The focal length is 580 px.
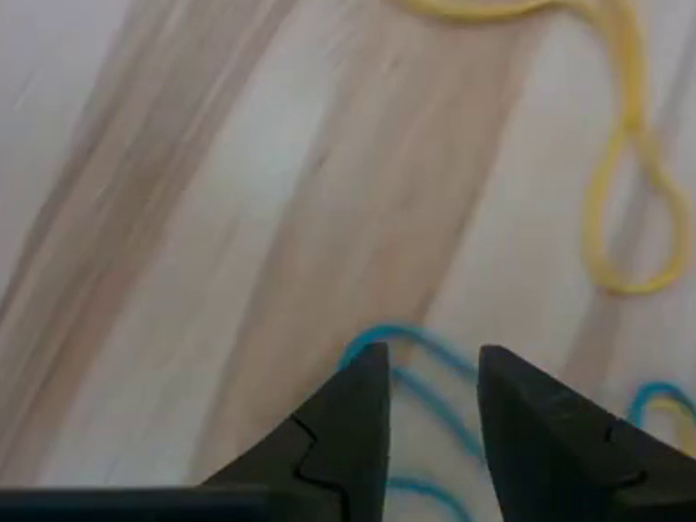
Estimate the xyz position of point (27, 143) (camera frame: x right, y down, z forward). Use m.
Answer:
(-0.060, -0.022, 0.112)

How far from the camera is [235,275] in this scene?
126mm

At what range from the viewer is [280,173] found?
126 millimetres

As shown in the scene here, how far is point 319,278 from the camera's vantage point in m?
0.131

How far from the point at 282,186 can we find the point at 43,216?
0.047 m

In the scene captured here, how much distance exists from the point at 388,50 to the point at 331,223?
4.1cm

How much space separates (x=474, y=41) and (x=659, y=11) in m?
0.059

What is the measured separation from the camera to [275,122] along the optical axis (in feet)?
0.410

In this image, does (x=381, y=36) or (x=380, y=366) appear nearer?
(x=380, y=366)

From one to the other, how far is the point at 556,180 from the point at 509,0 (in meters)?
0.046

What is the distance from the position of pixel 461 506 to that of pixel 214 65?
122 mm

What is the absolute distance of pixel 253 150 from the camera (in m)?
0.124

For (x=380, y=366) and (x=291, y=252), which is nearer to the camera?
(x=380, y=366)

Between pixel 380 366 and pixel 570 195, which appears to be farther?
pixel 570 195

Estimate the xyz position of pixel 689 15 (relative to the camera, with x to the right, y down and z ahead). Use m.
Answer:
(0.096, -0.069, 0.156)

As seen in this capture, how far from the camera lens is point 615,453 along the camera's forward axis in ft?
0.207

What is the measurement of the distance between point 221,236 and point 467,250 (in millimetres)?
59

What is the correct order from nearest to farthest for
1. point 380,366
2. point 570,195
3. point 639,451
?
point 639,451, point 380,366, point 570,195

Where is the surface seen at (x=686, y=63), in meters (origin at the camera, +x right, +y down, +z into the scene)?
(0.096, -0.056, 0.157)

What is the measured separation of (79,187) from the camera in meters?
0.115

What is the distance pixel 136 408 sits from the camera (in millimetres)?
122

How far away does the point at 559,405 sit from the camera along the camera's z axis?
77 mm

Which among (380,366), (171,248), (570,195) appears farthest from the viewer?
(570,195)
